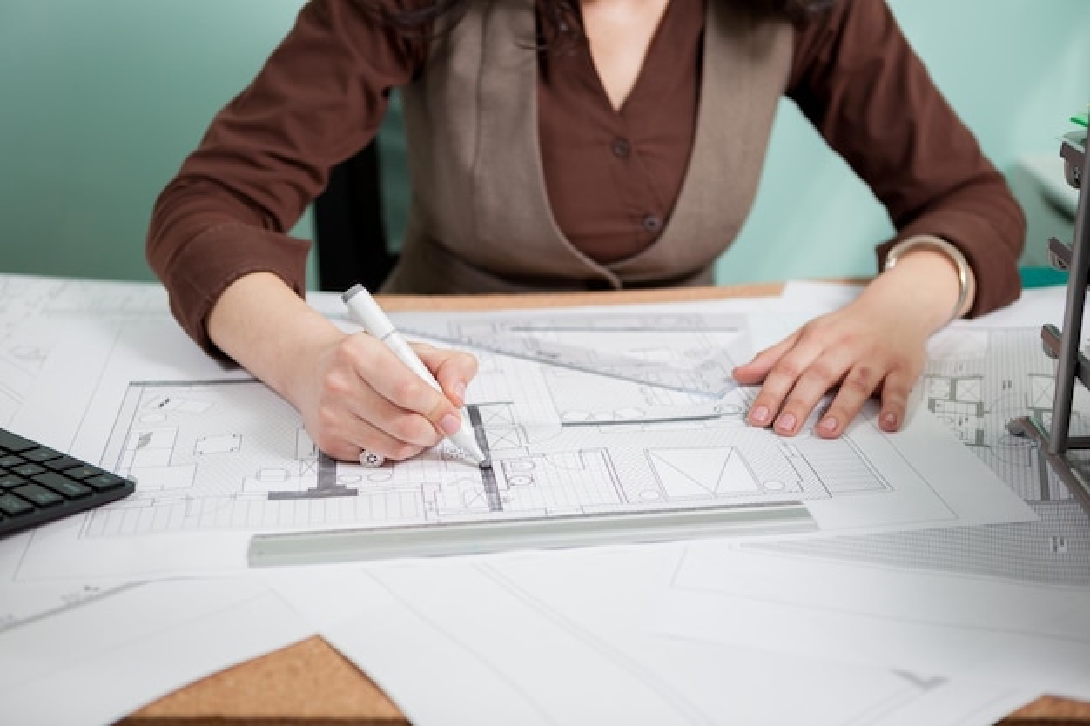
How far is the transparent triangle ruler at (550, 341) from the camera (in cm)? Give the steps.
Edges: (401, 332), (749, 338)
Physical size ~ 28.2 cm
Size in pixels = sqrt((749 - 401)**2 + (338 - 332)**2) = 348 px
Focal length ~ 1230 px
Depth = focal length * physical size / size in pixels = 1230 * 28.2 / 348 = 99.7 cm
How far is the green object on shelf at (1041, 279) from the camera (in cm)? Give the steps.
Edges: (1021, 278), (1067, 273)
Physical size ~ 4.5 cm
Size in pixels = sqrt((1067 - 1021)**2 + (278 - 273)**2) = 46 px
Depth = focal length * physical size / size in pixels = 1230 * 4.5 / 46 = 120.3 cm
